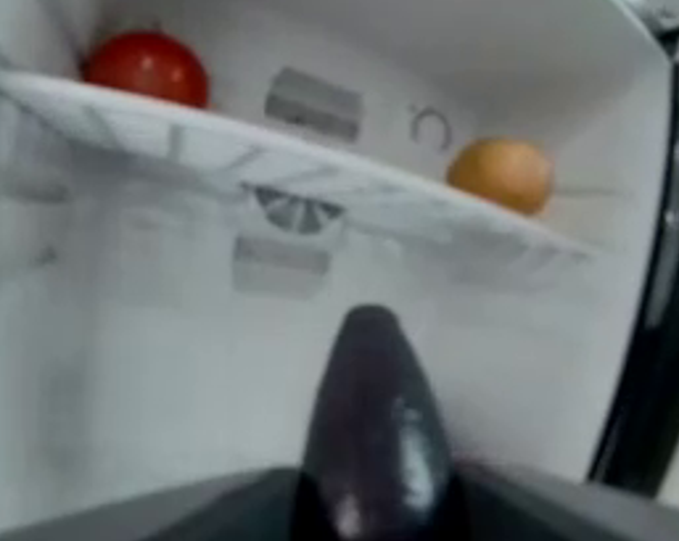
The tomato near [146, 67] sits 21.2 cm from the camera.
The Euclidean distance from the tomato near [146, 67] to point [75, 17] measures 5.1 cm.
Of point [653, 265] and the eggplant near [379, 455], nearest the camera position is the eggplant near [379, 455].
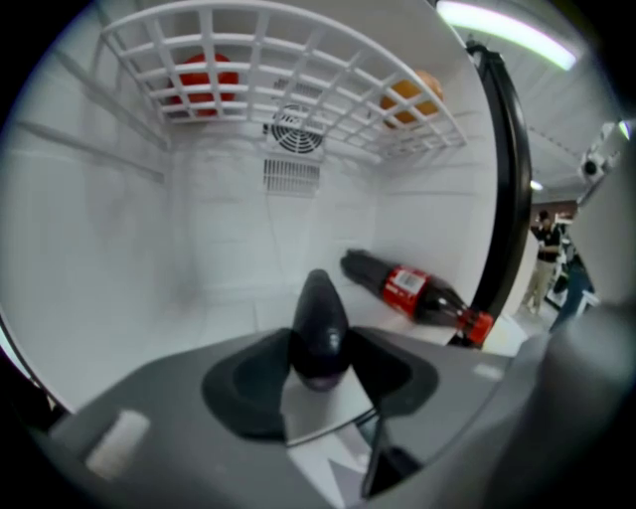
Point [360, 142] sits 21.4 cm from the camera.
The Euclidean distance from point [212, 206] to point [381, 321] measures 26.1 cm.
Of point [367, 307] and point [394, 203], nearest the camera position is point [367, 307].
